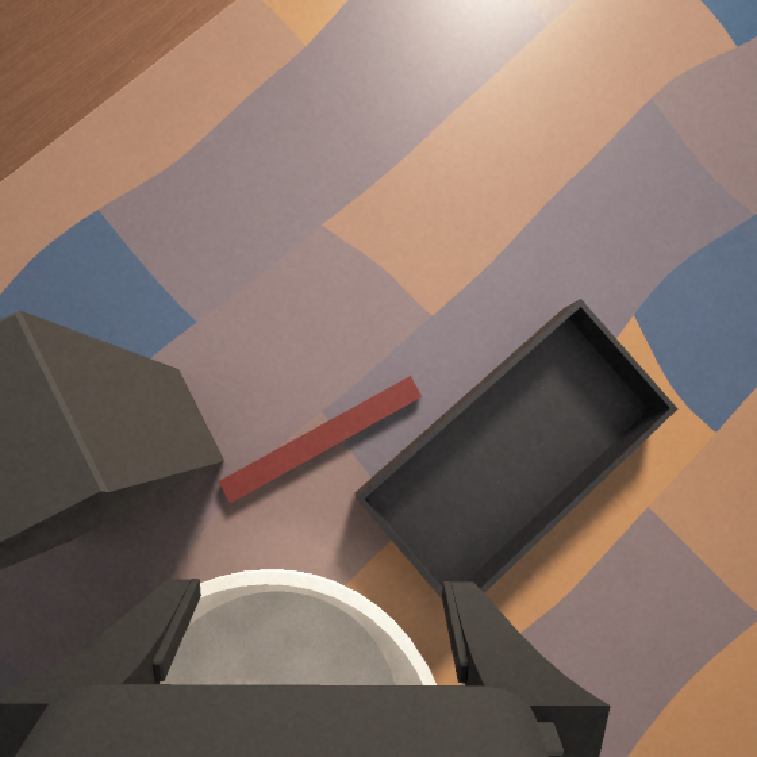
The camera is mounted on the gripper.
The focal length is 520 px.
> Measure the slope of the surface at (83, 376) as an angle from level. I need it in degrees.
90
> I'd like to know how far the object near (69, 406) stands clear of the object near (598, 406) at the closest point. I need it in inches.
2
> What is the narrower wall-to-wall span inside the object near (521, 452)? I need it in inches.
2
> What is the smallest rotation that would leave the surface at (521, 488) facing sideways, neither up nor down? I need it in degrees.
90
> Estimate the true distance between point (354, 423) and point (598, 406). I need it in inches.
4
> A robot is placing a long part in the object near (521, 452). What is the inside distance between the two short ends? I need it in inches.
4
